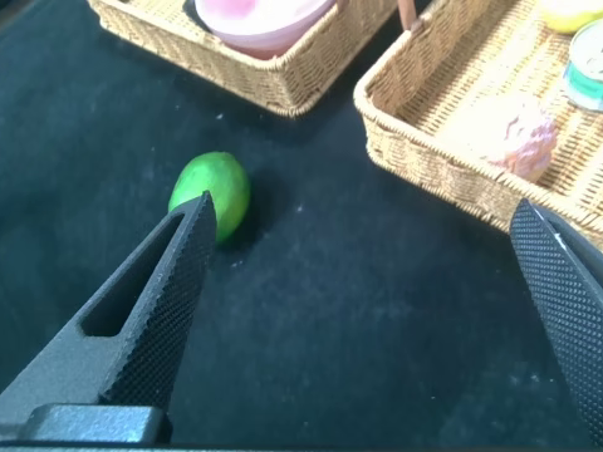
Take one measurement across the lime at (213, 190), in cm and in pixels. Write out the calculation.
Real size ≈ 6.1 cm
Edges: (182, 170), (244, 211)
Size in the image = √((244 - 182)² + (211 - 170)²) = 74 px
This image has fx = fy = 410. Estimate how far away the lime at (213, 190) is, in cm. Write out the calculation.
Depth = focal length × real size / size in the image = 410 × 6.1 / 74 = 33.8 cm
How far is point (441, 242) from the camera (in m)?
0.316
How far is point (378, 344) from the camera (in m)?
0.292
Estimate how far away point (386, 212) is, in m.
0.339
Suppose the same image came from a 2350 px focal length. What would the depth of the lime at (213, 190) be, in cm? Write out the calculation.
Depth = focal length × real size / size in the image = 2350 × 6.1 / 74 = 193.7 cm
